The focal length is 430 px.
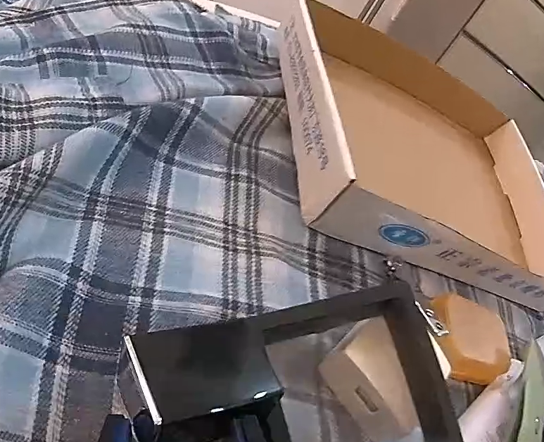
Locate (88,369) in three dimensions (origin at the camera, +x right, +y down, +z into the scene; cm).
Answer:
(-5.9, 4.7, 12.5)

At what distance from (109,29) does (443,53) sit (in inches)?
49.35

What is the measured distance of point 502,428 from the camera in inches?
7.08

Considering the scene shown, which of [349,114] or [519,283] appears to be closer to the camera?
[519,283]

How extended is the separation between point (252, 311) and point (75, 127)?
0.342 ft

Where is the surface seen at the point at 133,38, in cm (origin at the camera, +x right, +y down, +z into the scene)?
(-7.0, -10.5, 21.9)

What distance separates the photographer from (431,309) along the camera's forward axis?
0.208m

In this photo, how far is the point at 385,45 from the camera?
1.038ft

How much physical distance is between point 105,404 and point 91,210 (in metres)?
0.078

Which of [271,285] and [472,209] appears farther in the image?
[472,209]

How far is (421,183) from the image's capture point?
0.948 ft

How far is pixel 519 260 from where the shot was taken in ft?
1.034

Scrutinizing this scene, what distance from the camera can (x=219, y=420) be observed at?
10.7cm

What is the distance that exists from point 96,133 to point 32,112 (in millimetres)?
29

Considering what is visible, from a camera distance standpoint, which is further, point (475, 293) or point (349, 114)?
point (349, 114)

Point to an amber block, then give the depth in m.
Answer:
(472, 336), 0.203 m

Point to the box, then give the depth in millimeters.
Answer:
(314, 129), 215 millimeters

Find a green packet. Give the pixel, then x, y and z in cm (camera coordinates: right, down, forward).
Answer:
(526,439), at (13.1, 9.4, 16.5)

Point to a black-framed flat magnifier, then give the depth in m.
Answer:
(363,325), 0.164 m

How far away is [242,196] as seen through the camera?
208 millimetres

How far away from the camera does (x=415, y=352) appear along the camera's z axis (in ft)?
0.521
